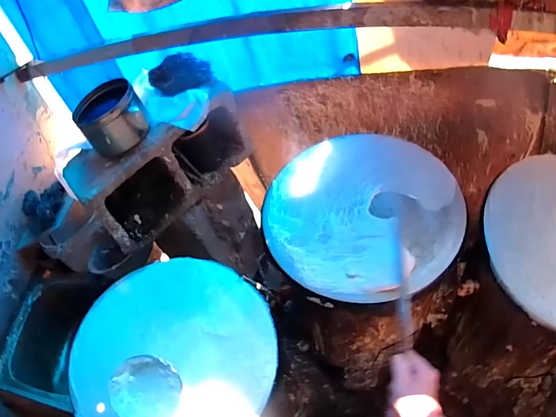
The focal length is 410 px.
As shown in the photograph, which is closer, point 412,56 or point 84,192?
point 84,192

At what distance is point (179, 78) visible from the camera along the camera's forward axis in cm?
81.9

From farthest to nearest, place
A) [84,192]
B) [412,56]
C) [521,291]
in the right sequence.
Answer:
[412,56]
[84,192]
[521,291]

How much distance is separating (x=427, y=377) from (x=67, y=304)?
113.3 centimetres

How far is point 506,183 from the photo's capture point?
67.1cm

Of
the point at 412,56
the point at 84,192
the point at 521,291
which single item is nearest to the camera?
the point at 521,291

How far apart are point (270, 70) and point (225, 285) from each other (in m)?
0.564

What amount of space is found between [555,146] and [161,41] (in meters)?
1.043

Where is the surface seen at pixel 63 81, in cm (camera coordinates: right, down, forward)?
(-64.4, -39.0, 107.7)

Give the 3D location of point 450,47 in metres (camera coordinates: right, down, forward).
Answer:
(0.393, -0.358, 0.814)

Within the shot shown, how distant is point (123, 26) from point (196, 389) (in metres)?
0.827

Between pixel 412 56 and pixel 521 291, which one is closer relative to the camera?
pixel 521 291

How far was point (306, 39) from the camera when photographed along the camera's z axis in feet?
2.880

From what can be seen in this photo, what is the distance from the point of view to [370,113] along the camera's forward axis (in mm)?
1008

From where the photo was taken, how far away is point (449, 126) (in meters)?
0.986

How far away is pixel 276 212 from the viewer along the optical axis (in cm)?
76.9

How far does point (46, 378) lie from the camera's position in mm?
963

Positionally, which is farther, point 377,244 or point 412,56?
point 412,56

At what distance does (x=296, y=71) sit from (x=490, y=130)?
532 mm

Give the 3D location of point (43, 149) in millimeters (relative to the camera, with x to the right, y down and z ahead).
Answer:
(-743, -191, 1144)

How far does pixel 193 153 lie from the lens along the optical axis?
2.921 ft

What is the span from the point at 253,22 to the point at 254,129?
36.9 centimetres

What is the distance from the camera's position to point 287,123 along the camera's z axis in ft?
3.549
